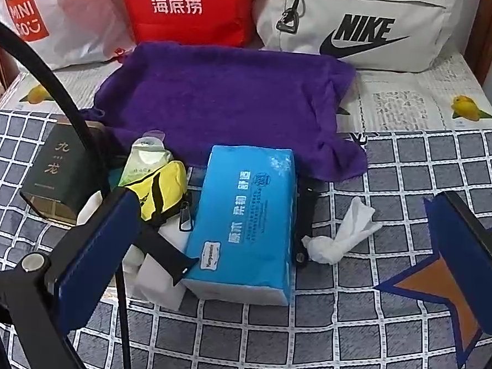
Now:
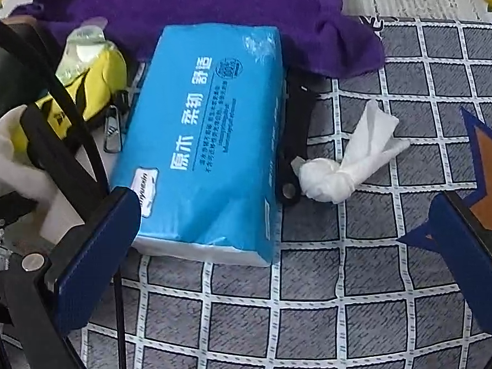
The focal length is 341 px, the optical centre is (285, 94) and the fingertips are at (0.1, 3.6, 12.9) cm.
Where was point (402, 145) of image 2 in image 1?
[377, 226]
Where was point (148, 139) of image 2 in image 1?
[211, 223]
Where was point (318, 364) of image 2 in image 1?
[321, 364]
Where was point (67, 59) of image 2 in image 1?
[132, 160]
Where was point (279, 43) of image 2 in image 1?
[293, 161]
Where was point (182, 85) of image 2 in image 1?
[232, 190]
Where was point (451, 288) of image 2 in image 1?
[410, 318]
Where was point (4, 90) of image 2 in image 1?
[82, 178]
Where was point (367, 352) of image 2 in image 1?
[353, 357]
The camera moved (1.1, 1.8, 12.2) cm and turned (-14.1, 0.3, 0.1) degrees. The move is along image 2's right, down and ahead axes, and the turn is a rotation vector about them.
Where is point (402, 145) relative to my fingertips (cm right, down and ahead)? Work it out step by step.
In image 1: (377, 226)
Lens distortion: too large to triangulate
Depth by eye ≈ 22.5 cm
Right of the camera ≈ 8.1 cm
Down from the camera ≈ 3.6 cm
From the fingertips = (right, down, depth) − fingertips = (8.1, 3.6, 22.5) − (0.1, 3.6, 12.9) = (8.0, 0.0, 9.6) cm
If I closed now, would that point be between the fingertips? no
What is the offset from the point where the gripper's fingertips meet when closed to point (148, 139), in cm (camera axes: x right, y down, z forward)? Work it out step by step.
In image 1: (211, 223)
Lens distortion: significant, but it mostly cancels in the depth
With the camera's turn undone = (211, 223) rotated by (14.1, -0.3, -0.1) degrees = (214, 134)
Parallax in x = 214 − 148 = 66 px
Pixels from centre = 214 − 285 = -71 px
Depth = (focal length × move right − pixels from centre × move ahead) / parallax = (341 × 1.1 − (-71) × 12.2) / 66 = (375.1 − (-866.2)) / 66 = 1241.3 / 66 = 18.8 cm
Right of the camera ≈ -8.1 cm
Down from the camera ≈ 2.7 cm
From the fingertips = (right, down, depth) − fingertips = (-8.1, 2.7, 18.8) − (0.1, 3.6, 12.9) = (-8.2, -0.9, 5.9) cm
If I closed now, would that point be between the fingertips? no
